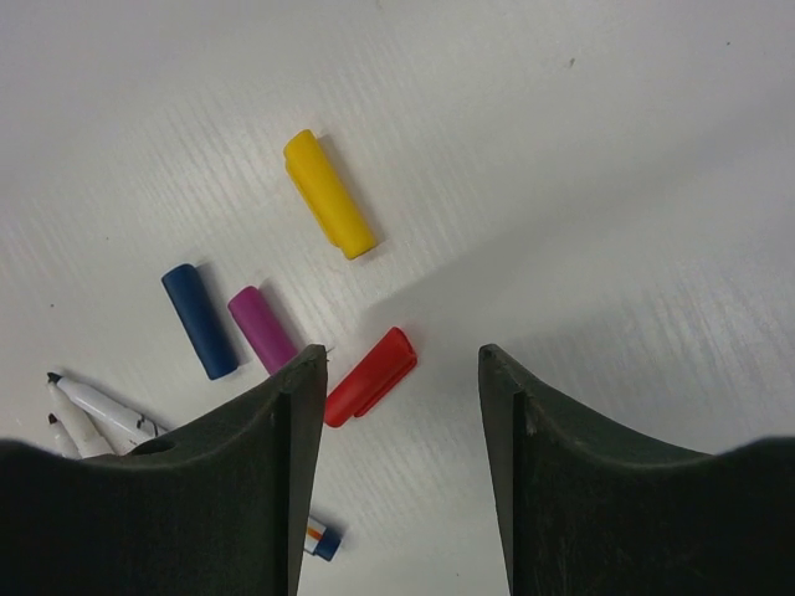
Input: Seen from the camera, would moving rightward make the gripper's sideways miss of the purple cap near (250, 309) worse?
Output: yes
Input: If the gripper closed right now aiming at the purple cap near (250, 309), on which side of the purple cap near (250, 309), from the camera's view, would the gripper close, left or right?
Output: right
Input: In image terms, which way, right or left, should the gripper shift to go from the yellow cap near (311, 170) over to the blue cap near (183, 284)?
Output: left
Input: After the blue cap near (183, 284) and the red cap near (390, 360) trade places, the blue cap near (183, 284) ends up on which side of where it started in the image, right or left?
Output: right
